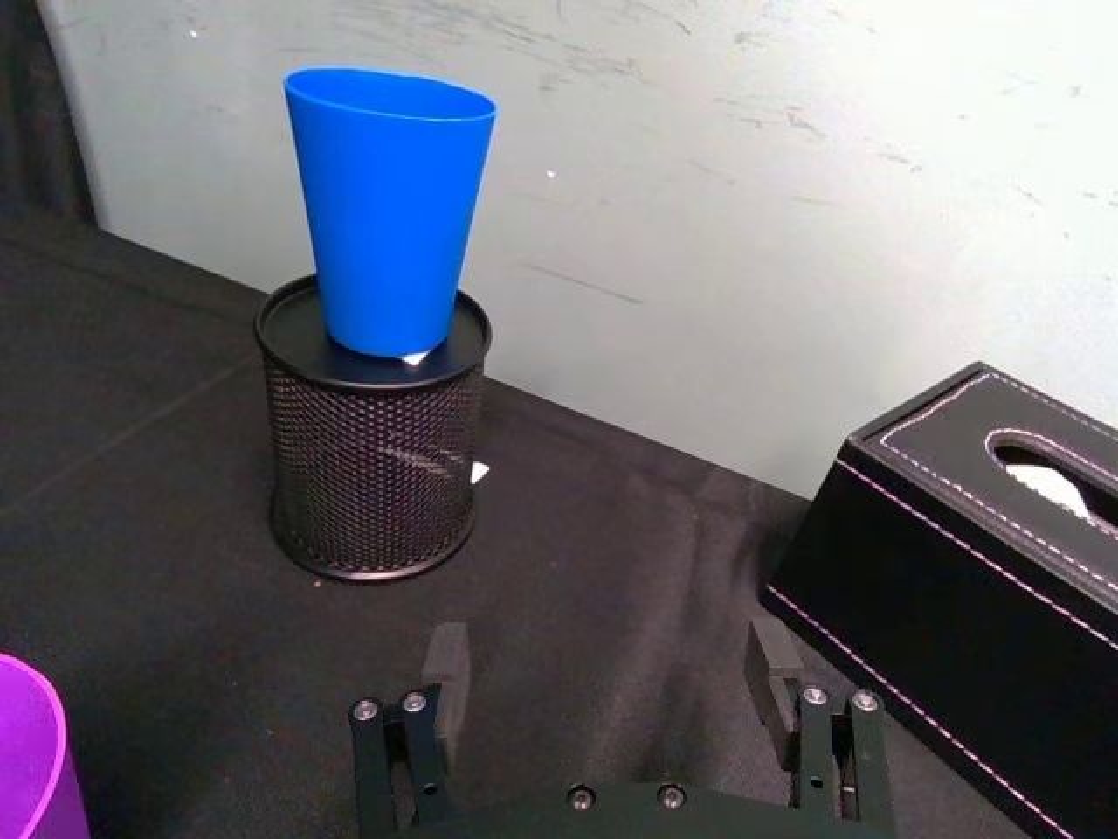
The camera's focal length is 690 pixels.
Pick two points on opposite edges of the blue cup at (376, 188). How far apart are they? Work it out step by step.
Real span: about 9.4 cm
Edges: (354, 348), (393, 75)
Span in the image = sqrt((393 - 354)^2 + (348 - 75)^2) = 276 px
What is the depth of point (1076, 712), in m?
0.212
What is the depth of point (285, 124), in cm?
68.9
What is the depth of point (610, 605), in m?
0.286
